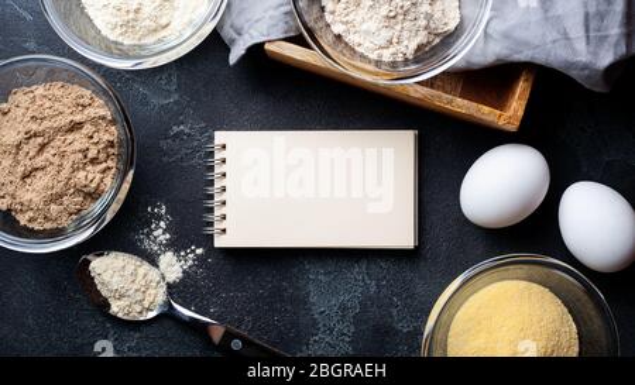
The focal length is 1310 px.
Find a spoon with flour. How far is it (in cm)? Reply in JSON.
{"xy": [153, 299], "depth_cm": 81.2}
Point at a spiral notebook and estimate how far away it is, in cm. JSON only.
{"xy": [313, 188], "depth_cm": 81.5}
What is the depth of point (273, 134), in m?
0.816
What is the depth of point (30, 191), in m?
0.787
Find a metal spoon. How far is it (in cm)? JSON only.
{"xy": [179, 312], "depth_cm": 81.3}
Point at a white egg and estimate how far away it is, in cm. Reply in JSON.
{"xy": [504, 186], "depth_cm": 76.7}
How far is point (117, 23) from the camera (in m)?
0.793
